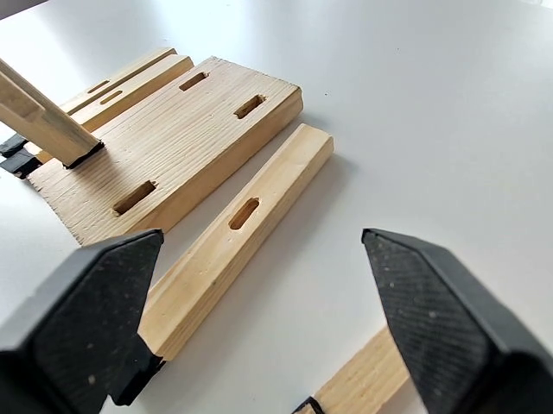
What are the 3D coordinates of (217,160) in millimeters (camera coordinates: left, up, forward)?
(44, 50, 213)

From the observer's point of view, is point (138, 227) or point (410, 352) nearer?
point (410, 352)

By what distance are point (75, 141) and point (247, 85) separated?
0.162m

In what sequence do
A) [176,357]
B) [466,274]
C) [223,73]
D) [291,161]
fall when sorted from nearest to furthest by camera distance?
[466,274] → [176,357] → [291,161] → [223,73]

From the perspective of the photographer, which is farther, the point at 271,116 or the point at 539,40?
the point at 539,40

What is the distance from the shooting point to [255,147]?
0.236 meters

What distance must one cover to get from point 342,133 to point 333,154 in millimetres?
29

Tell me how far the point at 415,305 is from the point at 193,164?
185mm

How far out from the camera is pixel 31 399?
0.159 ft

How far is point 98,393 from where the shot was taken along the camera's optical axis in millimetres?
64

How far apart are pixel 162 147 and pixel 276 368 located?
193 mm

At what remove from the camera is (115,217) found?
7.49 inches

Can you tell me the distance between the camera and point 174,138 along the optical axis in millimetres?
231

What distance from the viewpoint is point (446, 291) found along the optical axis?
58 millimetres

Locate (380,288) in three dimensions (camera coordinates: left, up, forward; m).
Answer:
(-0.037, -0.023, 0.090)

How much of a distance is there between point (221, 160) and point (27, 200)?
19.4cm

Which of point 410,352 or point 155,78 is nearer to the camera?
point 410,352

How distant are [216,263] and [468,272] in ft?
0.436

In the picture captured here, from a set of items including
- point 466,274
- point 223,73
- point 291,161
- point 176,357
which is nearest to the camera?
point 466,274

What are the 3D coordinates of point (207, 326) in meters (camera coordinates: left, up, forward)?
(0.040, -0.066, 0.166)

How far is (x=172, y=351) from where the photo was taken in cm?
15.3

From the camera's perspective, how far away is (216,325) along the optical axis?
165 mm

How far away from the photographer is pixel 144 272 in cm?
8.8
